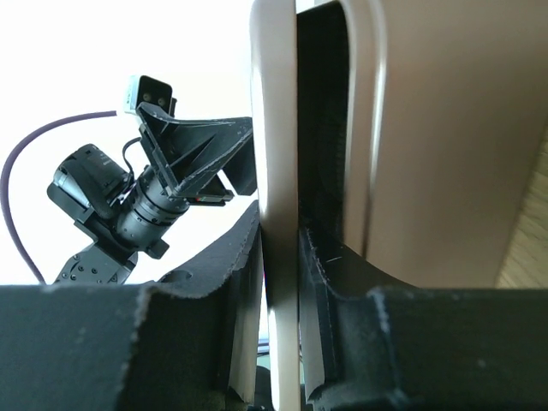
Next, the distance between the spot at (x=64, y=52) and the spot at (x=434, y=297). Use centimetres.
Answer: 63.3
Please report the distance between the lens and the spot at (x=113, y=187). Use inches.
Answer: 13.2
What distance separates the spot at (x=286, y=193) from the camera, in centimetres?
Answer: 11.2
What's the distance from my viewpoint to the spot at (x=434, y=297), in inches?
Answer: 1.4
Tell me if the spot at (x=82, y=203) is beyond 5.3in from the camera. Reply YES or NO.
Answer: YES
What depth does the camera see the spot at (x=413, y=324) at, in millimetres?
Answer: 33
